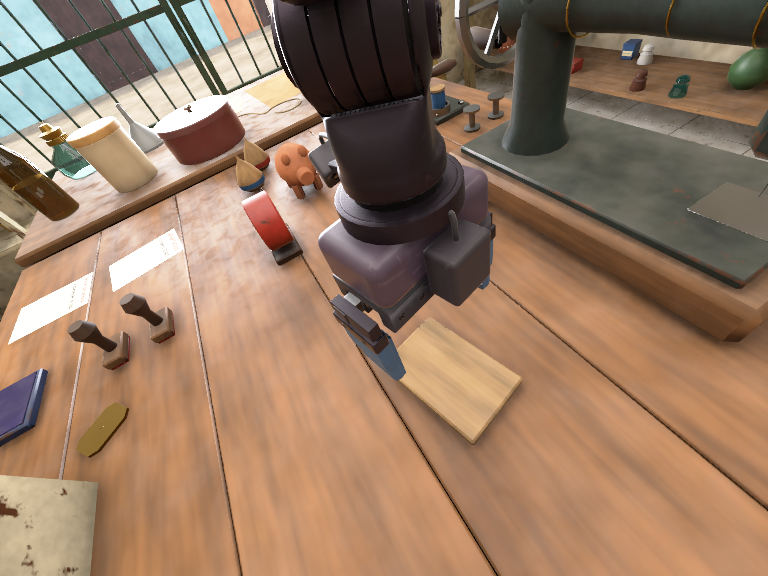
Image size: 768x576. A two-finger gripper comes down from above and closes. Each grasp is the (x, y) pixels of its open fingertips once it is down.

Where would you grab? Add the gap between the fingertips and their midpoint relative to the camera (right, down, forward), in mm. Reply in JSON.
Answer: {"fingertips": [[248, 229], [285, 210]], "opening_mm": 61, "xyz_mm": [-177, -103, 494]}

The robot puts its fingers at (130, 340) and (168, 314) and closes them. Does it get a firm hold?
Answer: No

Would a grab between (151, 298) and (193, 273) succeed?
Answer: No

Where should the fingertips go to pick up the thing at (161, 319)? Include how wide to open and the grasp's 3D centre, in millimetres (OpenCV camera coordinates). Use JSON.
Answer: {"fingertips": [[129, 320], [161, 303]], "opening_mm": 47, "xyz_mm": [-338, 34, 462]}

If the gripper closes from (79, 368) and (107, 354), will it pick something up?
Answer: No

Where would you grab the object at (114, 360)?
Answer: [[80, 347], [113, 328]]

